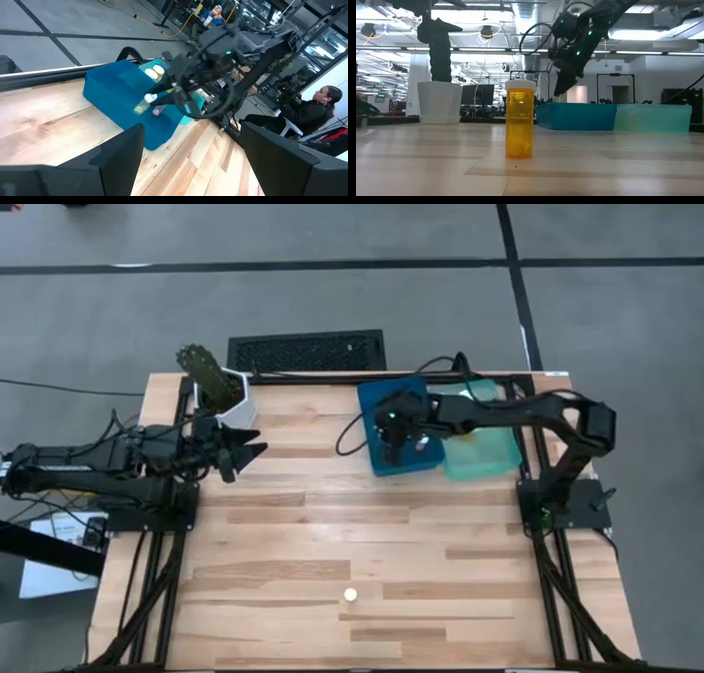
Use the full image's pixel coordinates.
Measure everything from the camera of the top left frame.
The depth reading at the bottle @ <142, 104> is 0.445 m.
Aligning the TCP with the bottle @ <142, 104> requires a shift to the left.
